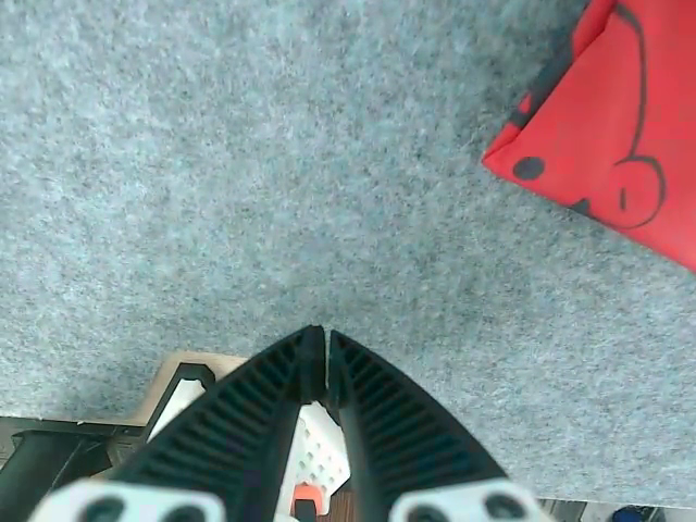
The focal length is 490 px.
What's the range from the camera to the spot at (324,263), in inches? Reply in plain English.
The spot at (324,263) sits 8.0 inches from the camera.
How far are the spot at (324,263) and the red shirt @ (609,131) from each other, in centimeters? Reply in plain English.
The real-world distance between the spot at (324,263) and the red shirt @ (609,131) is approximately 11.3 centimeters.
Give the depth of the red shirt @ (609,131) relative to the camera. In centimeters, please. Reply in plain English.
The estimated depth of the red shirt @ (609,131) from the camera is 15.0 centimeters.
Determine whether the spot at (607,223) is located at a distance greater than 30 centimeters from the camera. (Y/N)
N
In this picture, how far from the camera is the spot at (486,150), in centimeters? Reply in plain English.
Relative to the camera, the spot at (486,150) sits at a depth of 17.3 centimeters.
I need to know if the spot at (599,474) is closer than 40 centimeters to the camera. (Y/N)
Y
